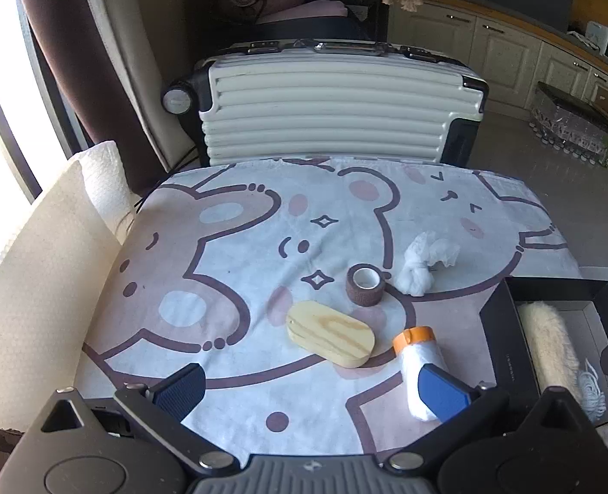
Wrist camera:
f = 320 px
**Quick one: depth of the point at (164, 183)? Reply in plain English.**
Estimated at 0.548 m.

**is the point at (349, 351) more distant from the lens than the point at (219, 82)**
Nope

**Can you tell how far the point at (513, 338) is from the camera? Reply in plain English.**
0.260 m from the camera.

**Tell me how much more distant the point at (285, 143) is than the point at (100, 107). Reply in plain English.**
0.136 m behind.

**Give me the range from the camera to the point at (294, 114). Reply in plain English.**
0.498 m from the camera.

